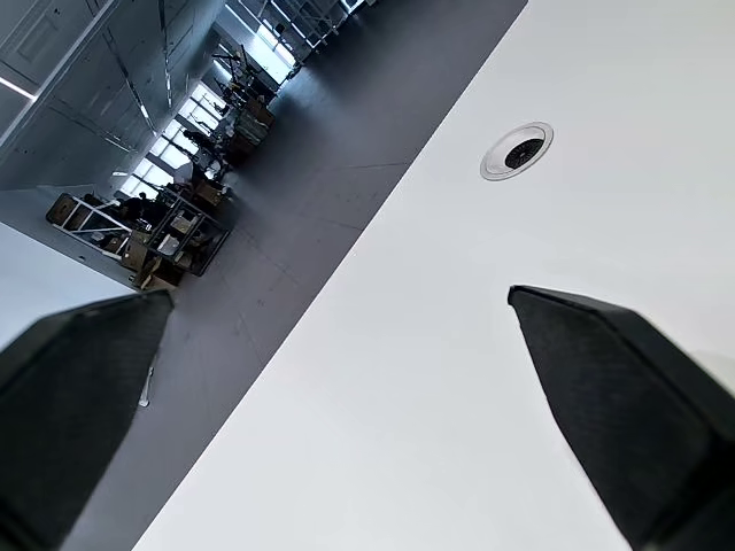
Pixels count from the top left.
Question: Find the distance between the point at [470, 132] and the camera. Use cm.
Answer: approx. 45.0 centimeters

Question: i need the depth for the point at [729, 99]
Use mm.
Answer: approx. 218 millimeters

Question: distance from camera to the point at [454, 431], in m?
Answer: approx. 0.227 meters

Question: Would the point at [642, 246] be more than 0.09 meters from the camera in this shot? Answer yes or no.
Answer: yes

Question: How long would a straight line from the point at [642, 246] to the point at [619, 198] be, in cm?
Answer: approx. 4.9 centimeters

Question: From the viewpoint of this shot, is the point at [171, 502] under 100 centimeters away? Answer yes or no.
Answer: yes

